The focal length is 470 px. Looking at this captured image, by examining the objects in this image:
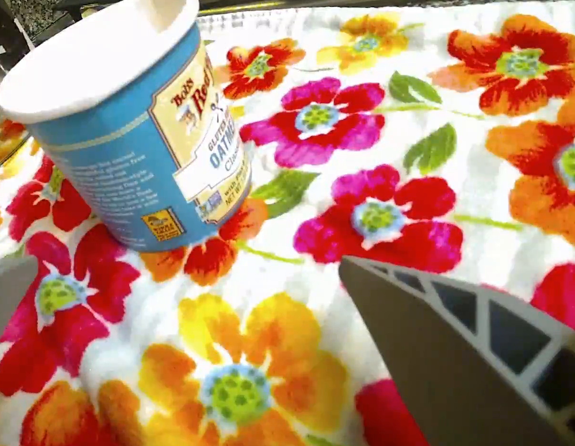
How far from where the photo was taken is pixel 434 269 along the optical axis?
15.2 centimetres

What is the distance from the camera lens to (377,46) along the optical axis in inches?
9.77

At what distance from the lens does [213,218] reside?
0.610ft

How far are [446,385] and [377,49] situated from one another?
0.666ft

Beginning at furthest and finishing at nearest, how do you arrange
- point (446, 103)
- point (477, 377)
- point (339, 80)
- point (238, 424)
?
point (339, 80)
point (446, 103)
point (238, 424)
point (477, 377)

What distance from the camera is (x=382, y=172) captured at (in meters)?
0.187

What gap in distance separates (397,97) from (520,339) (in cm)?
15.5

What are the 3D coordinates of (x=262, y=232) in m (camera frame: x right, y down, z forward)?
(-0.008, 0.004, 0.183)

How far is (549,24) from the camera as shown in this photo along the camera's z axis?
216mm

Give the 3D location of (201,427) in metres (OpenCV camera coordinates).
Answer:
(-0.023, 0.058, 0.135)

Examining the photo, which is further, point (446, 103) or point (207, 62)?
point (446, 103)

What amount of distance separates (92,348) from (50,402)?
0.076 feet

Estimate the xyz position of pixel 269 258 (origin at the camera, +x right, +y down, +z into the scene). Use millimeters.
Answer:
(-5, 13, 174)

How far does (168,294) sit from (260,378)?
50mm

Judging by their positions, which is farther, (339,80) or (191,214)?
(339,80)

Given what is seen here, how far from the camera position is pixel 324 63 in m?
0.255

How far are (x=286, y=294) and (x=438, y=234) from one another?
53mm

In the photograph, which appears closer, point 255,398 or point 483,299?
point 483,299

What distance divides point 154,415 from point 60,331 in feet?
0.194

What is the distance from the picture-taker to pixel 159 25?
184mm

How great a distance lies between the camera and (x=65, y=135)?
140 mm

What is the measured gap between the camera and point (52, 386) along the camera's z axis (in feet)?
0.513

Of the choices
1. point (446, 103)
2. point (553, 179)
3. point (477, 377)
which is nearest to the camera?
point (477, 377)
